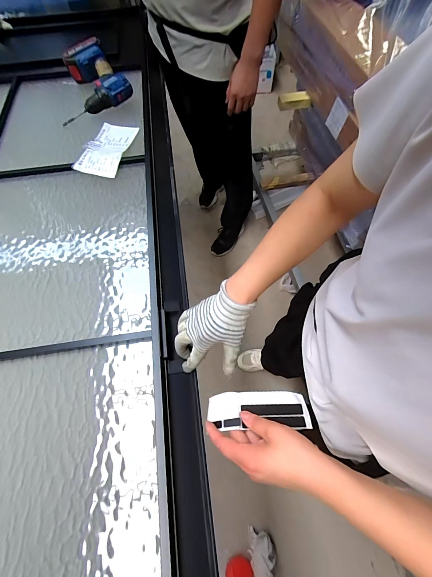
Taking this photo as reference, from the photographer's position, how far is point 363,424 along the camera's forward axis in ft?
0.905

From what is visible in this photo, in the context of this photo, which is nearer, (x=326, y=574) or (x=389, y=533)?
(x=389, y=533)

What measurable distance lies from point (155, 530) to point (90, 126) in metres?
0.934

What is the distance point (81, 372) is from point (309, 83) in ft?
4.539

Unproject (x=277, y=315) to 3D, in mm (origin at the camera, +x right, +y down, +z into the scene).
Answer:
(292, 131, 1282)

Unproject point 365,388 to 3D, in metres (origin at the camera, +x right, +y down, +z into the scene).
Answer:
(0.150, 0.101, 0.271)

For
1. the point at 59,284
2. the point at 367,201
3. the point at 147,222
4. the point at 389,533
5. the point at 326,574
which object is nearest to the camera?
the point at 389,533

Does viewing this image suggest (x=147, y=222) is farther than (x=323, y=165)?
No

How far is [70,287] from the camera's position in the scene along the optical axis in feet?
1.705

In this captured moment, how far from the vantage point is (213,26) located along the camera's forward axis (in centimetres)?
78.5

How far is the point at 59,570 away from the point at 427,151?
1.962ft

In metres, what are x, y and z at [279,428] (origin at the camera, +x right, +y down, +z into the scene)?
(0.072, 0.158, 0.303)

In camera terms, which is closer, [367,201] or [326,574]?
[367,201]

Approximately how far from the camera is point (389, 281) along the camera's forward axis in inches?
8.96

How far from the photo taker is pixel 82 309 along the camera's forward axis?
50.2 centimetres

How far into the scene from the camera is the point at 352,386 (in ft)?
0.946

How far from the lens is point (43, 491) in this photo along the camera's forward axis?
377 mm

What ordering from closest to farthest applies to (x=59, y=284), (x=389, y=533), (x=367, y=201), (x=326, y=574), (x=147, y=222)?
1. (x=389, y=533)
2. (x=367, y=201)
3. (x=59, y=284)
4. (x=147, y=222)
5. (x=326, y=574)

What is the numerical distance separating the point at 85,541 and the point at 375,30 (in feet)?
4.988

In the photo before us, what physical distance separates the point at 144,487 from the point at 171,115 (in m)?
2.474

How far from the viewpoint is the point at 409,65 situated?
238 mm

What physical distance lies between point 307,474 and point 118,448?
273 mm

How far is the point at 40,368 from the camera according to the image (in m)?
0.452
